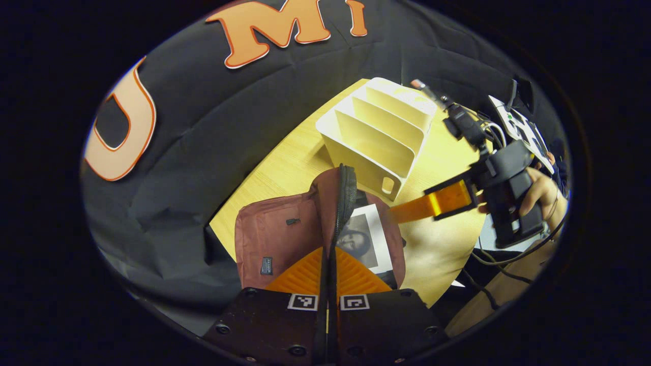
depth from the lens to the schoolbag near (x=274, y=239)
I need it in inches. 14.1
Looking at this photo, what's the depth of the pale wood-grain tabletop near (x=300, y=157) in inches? 22.5
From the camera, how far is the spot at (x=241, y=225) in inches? 14.7
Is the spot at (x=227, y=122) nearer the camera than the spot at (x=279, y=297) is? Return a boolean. False
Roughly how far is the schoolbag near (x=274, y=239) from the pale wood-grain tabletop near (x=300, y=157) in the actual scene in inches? 13.3
